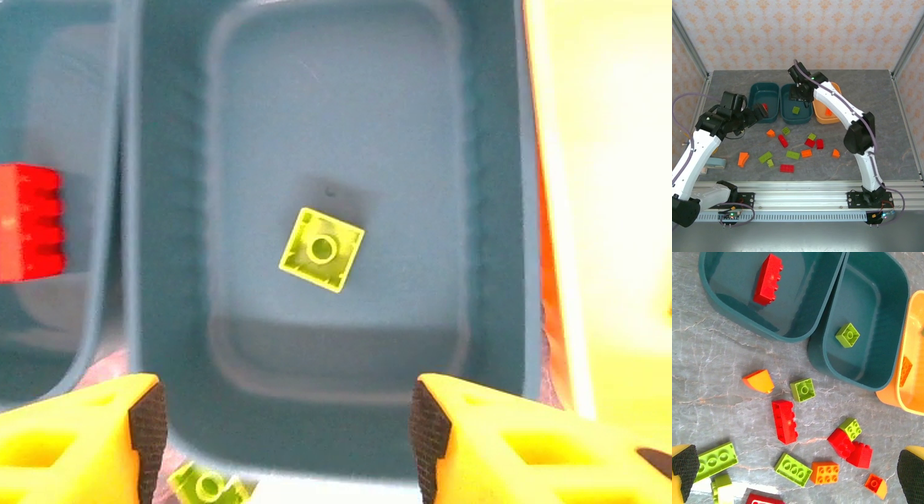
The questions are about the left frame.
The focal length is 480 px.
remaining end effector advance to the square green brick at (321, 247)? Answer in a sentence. Looking down the gripper's axis, the fingertips are behind the square green brick at (321, 247) by 13.5 cm.
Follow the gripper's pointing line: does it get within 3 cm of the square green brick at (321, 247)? no
